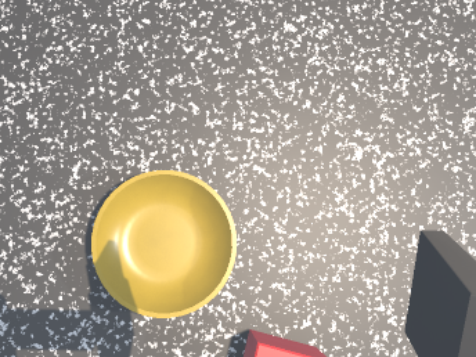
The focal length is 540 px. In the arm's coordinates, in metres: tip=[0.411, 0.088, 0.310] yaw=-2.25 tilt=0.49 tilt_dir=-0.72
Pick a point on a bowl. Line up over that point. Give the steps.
Bowl: at (163, 244)
Spot straight below the gripper: (177, 244)
Offset right in the image ≈ -0.009 m
Offset up in the image ≈ 0.000 m
Image right, in the arm's axes = (cos(yaw), sin(yaw)) = (cos(-2.25), sin(-2.25)) = (-0.628, -0.778)
Image up, in the arm's axes = (-sin(yaw), cos(yaw)) = (0.778, -0.628)
Move = offset right × image right + offset up × image up = -0.009 × (-0.628, -0.778) + 0.000 × (0.778, -0.628) = (0.006, 0.007) m
New position = tip + move = (0.411, 0.088) + (0.006, 0.007) = (0.417, 0.095) m
Length of the move = √(0.006² + 0.007²) = 0.009 m
Lined up before moving (within 0.02 m)? 0.009 < 0.02, so yes
